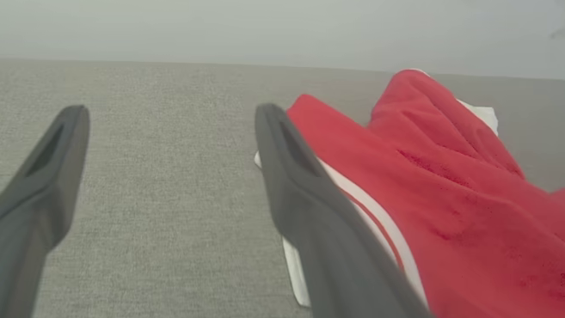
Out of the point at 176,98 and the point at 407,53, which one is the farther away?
point at 407,53
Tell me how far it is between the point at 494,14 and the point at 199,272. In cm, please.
72.8
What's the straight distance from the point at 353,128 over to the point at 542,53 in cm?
67.8
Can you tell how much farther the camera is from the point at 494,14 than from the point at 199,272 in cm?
51.8
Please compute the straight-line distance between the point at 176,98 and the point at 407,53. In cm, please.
49.7
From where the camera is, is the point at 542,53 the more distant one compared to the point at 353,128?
Yes.
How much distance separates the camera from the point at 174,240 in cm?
26.0
